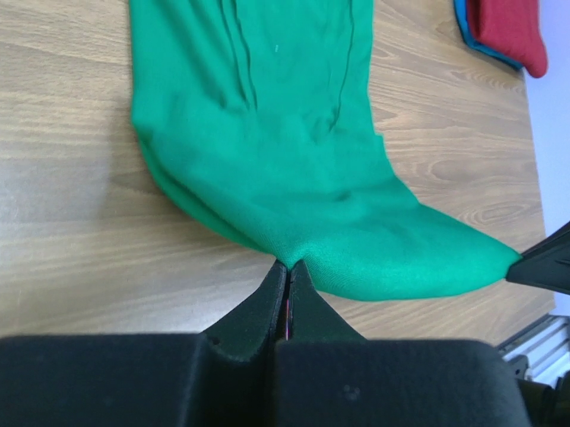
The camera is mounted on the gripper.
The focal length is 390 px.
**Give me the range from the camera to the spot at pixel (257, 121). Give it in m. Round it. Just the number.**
0.32

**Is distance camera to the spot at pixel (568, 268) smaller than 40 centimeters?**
yes

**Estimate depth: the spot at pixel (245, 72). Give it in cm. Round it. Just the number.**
32

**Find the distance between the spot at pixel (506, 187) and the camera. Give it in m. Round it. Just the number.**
0.62

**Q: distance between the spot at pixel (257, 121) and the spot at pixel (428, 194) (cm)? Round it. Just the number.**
26

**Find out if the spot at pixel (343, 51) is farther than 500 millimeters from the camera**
no

